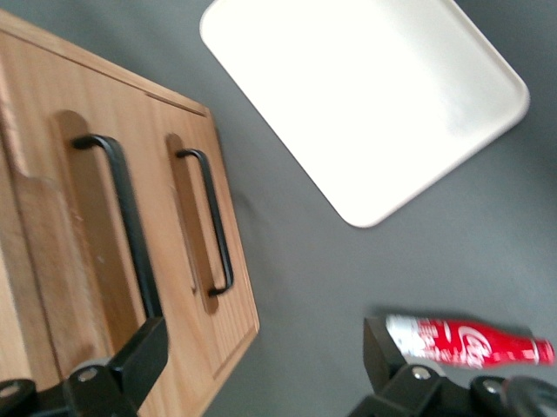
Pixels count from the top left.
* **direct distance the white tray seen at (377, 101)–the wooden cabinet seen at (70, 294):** 15.8 inches
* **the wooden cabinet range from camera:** 8.3 inches
